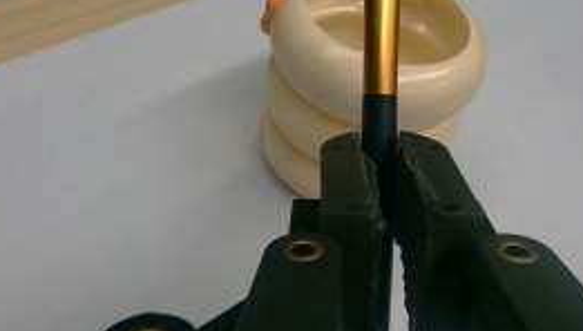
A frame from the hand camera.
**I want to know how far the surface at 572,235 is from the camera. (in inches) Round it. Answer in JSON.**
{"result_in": 11}

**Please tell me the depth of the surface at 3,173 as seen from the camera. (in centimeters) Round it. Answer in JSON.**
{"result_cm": 26}

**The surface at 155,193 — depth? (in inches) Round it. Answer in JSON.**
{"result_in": 10}

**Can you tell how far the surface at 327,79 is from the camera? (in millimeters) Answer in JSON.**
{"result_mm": 200}

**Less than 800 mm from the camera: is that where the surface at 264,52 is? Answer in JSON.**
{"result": true}

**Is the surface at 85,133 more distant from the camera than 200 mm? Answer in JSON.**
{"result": true}

